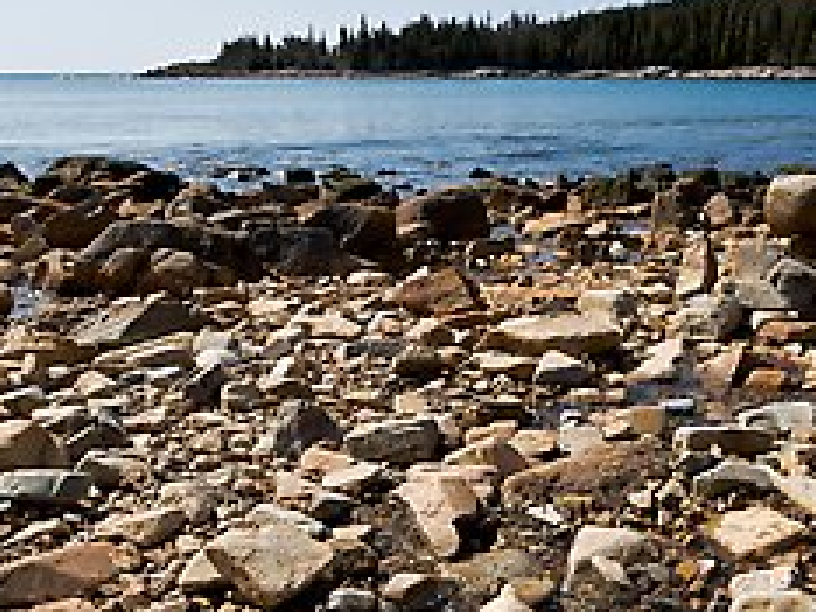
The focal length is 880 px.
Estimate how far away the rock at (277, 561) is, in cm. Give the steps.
Endpoints: (206, 557), (334, 557)
Physical size ≈ 34.5 cm
Size in pixels = 334 - 206 = 128 px
Distance = focal length × physical size / size in pixels = 880 × 34.5 / 128 = 237.2 cm
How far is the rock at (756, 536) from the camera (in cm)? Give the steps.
Endpoints: (712, 544), (803, 523)
Physical size ≈ 26.7 cm
Size in pixels = √((803 - 712)² + (544 - 523)²) = 93 px
Distance = focal length × physical size / size in pixels = 880 × 26.7 / 93 = 252.6 cm
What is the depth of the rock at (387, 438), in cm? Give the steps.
Endpoints: (343, 446), (443, 438)
Physical size ≈ 37.4 cm
Size in pixels = √((443 - 343)² + (446 - 438)²) = 100 px
Distance = focal length × physical size / size in pixels = 880 × 37.4 / 100 = 329.1 cm
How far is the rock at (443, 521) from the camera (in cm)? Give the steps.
Endpoints: (438, 472), (438, 559)
Physical size ≈ 27.5 cm
Size in pixels = 559 - 472 = 87 px
Distance = focal length × physical size / size in pixels = 880 × 27.5 / 87 = 278.2 cm
